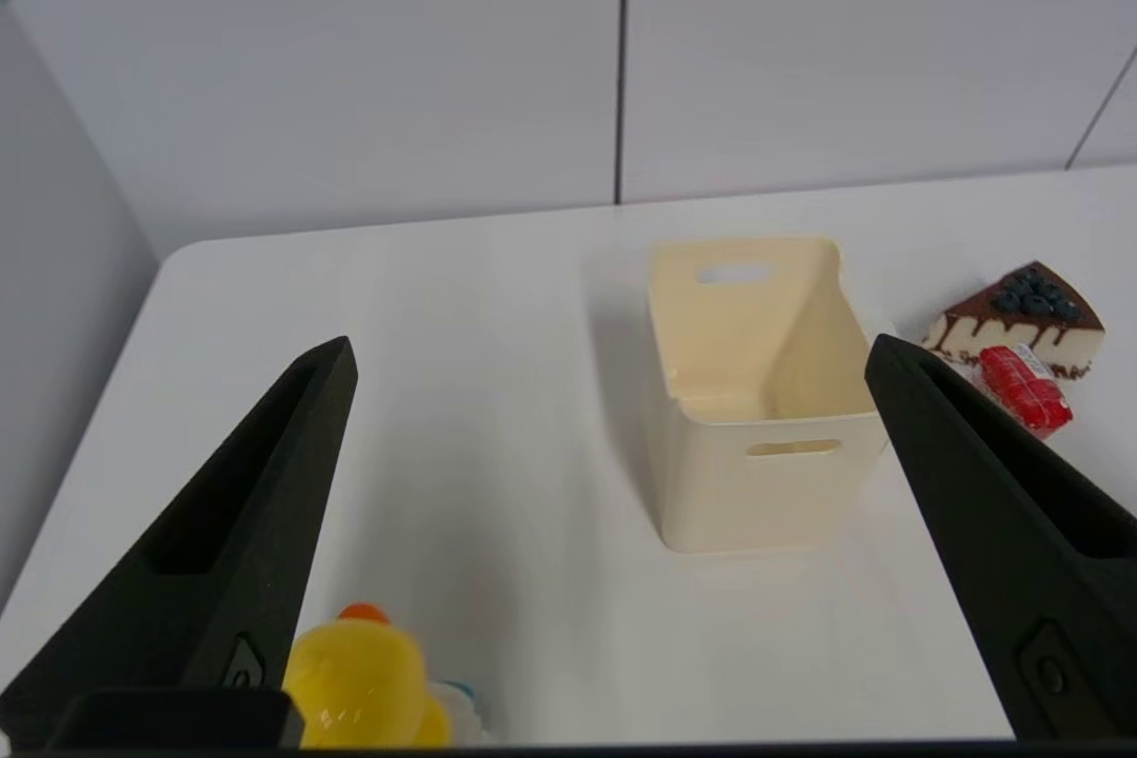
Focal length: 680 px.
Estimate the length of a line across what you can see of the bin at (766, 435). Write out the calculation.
True span ≈ 16.0 cm
Opposite edges: (756, 239), (772, 546)
Span in the image = √((772 - 756)² + (546 - 239)²) = 307 px
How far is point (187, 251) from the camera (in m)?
0.555
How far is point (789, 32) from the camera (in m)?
0.493
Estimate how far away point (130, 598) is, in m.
0.069
